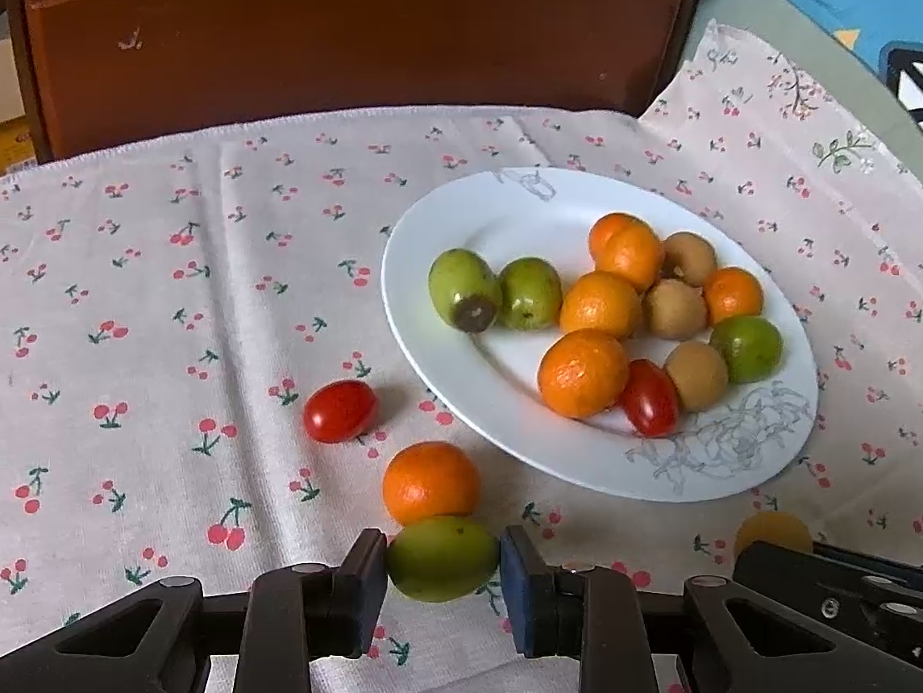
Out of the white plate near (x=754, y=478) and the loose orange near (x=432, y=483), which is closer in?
the loose orange
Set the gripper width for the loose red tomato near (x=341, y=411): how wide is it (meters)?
0.025 m
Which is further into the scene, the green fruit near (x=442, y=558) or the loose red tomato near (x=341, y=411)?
the loose red tomato
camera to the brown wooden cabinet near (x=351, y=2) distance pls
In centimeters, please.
29.0 cm
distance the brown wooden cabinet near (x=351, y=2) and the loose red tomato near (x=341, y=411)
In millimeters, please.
251 mm
